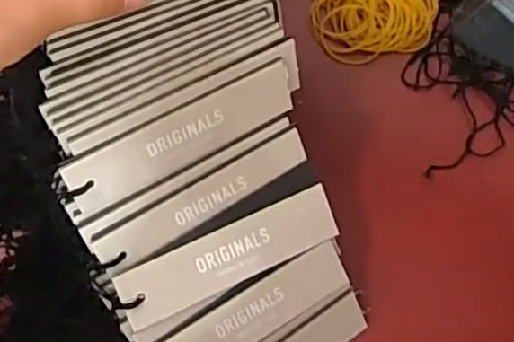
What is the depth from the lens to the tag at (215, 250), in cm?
33.8
